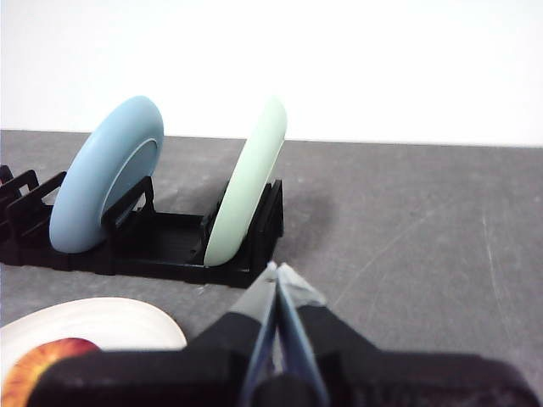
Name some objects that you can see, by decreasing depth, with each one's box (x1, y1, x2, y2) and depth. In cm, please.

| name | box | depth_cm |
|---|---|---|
| black dish rack | [0, 165, 283, 287] | 49.3 |
| white plate | [49, 96, 164, 253] | 38.2 |
| white plate | [0, 298, 187, 382] | 36.2 |
| white plate | [204, 98, 287, 266] | 33.4 |
| red yellow apple | [1, 337, 99, 407] | 25.0 |

